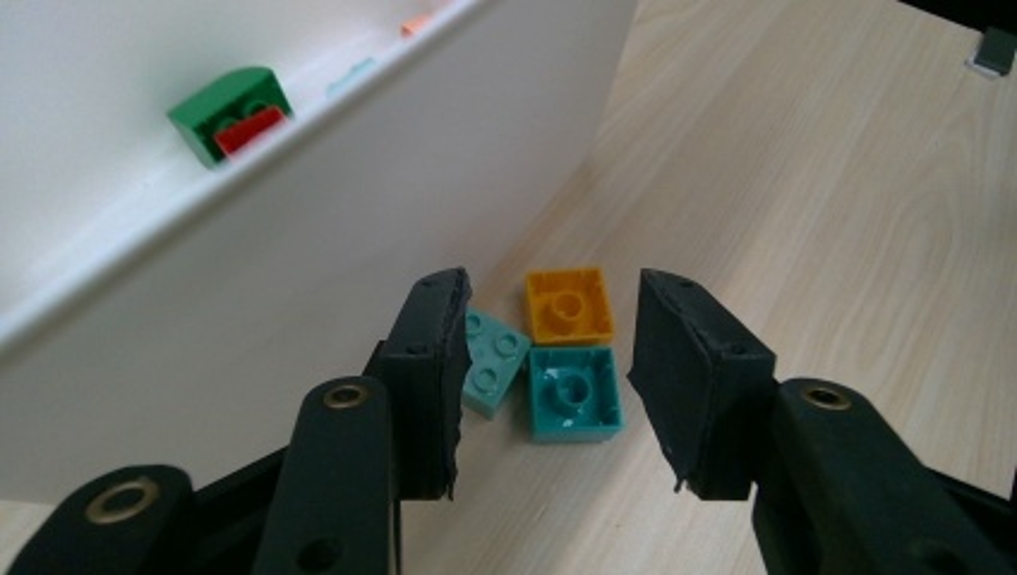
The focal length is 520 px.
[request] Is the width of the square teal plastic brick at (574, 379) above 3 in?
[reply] no
